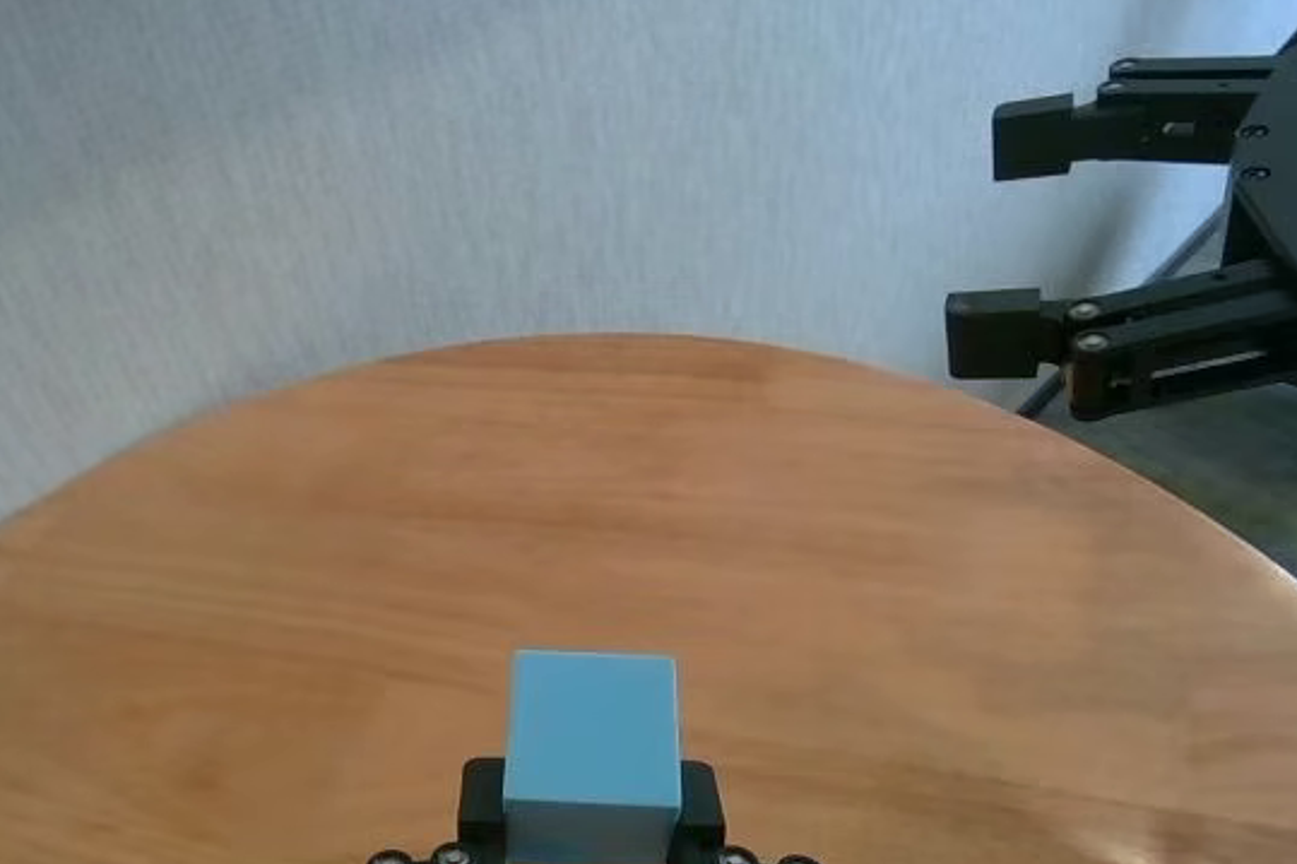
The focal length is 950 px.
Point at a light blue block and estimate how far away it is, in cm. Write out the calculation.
Pixel: (590, 783)
Endpoints: (509, 757), (678, 765)
Size in the image = sqrt((678 - 509)^2 + (765 - 757)^2) = 169 px
True size ≈ 2.8 cm
Distance = focal length * true size / size in the image = 950 * 2.8 / 169 = 15.7 cm
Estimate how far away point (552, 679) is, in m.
0.17
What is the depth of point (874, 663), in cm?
31.8
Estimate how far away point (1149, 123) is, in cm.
22.8
